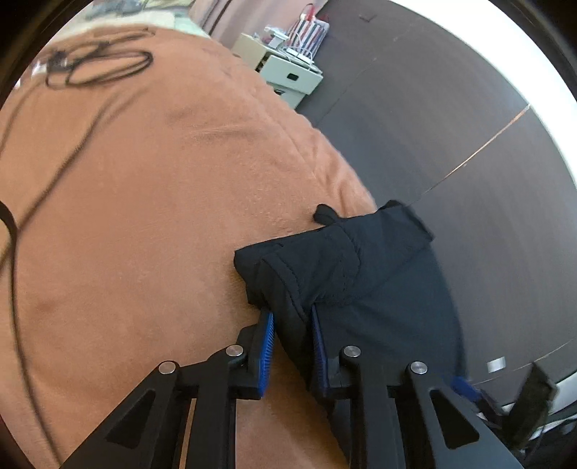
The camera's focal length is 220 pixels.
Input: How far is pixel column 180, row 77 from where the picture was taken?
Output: 18.7 centimeters
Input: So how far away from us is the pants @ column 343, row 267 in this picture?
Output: 14.3 centimeters
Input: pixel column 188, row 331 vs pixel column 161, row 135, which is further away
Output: pixel column 161, row 135
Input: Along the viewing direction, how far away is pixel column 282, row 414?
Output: 10.5 centimeters
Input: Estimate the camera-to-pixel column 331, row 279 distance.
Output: 13.6 centimeters
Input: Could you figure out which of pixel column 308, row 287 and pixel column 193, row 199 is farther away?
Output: pixel column 193, row 199
